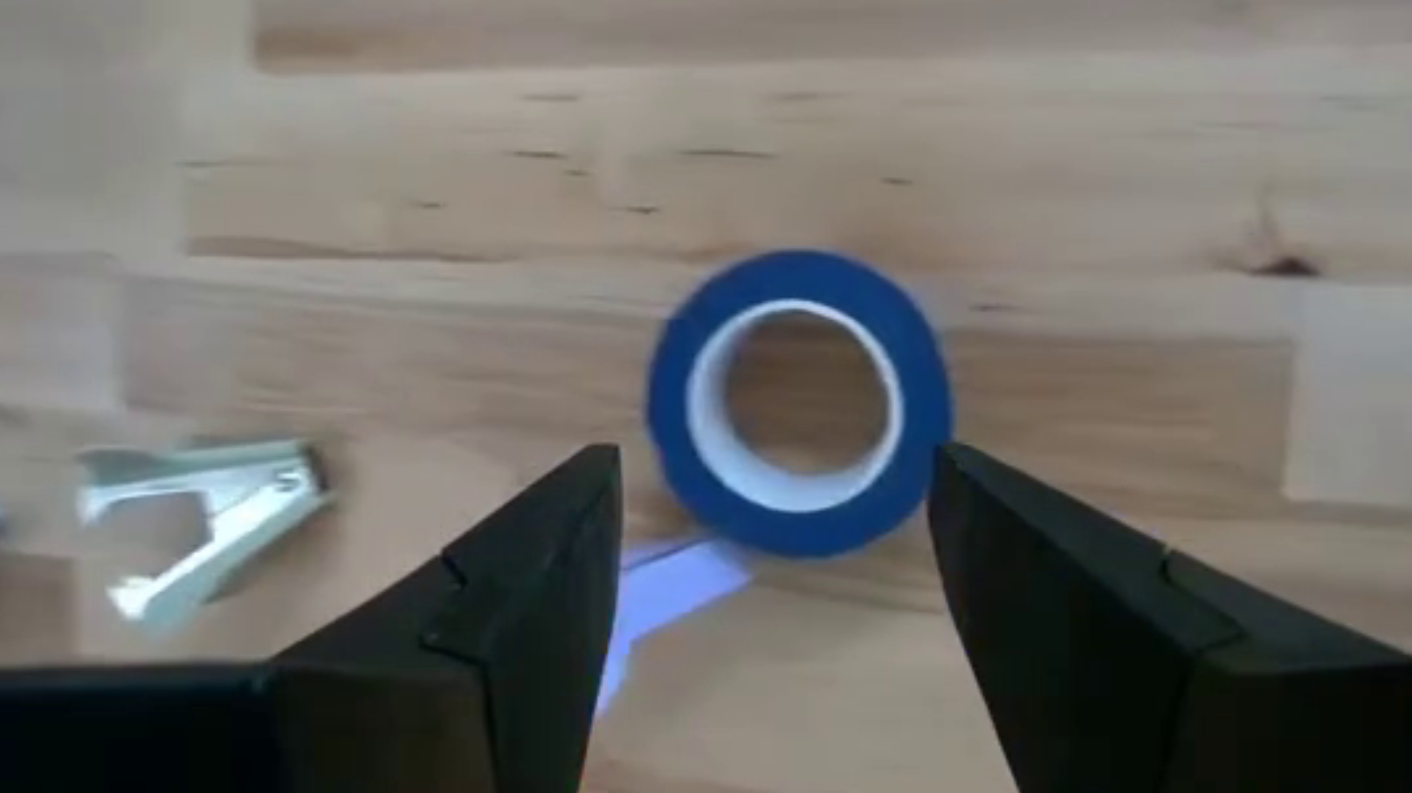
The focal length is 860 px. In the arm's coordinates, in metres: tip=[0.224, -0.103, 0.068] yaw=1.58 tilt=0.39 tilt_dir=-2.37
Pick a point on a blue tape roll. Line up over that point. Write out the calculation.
Blue tape roll: pixel (800, 514)
Where the gripper would land: (859, 387)
Error right in the image ≈ -0.008 m
Error up in the image ≈ -0.022 m
Image right, in the arm's axes = (cos(yaw), sin(yaw)) = (cos(1.58), sin(1.58)) = (-0.009, 1.000)
Image up, in the arm's axes = (-sin(yaw), cos(yaw)) = (-1.000, -0.009)
Move = error right · image right + error up · image up = -0.008 · (-0.009, 1.000) + (-0.022) · (-1.000, -0.009) = (0.022, -0.008) m
Target = tip + move = (0.224, -0.103) + (0.022, -0.008) = (0.246, -0.111) m
Length of the move = √(0.022² + (-0.008)²) = 0.023 m
Lined up already (within 0.02 m)? 0.023 ≥ 0.02, so no
